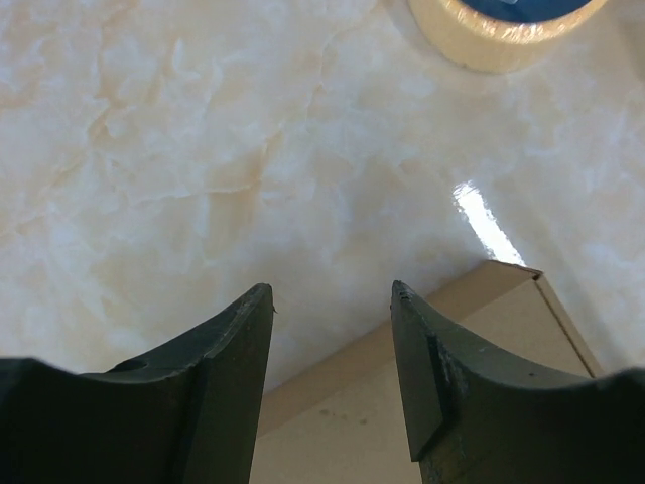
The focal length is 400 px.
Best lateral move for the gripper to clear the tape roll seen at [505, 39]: left.
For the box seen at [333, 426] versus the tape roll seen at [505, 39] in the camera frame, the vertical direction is down.
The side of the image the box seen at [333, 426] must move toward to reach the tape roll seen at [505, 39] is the right.
